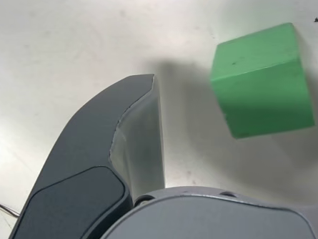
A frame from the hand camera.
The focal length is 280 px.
1. Tell me the distance from the viewpoint to the spot at pixel (173, 150).
(a) 4.4 cm (b) 22.9 cm (c) 13.2 cm (d) 7.6 cm
b
2. So how far away from us is the spot at pixel (18, 203) in this picture?
(a) 11.8 cm (b) 6.7 cm (c) 37.5 cm (d) 21.1 cm
c
3. What's the distance between the spot at pixel (173, 150) and the spot at pixel (304, 101)?
(a) 25.2 cm (b) 17.6 cm (c) 12.2 cm
c
4. Range to the spot at pixel (12, 92)?
(a) 40.6 cm (b) 13.7 cm (c) 23.6 cm
c
5. how far between the spot at pixel (30, 134) and the spot at pixel (18, 203)
(a) 15.9 cm (b) 11.0 cm
a
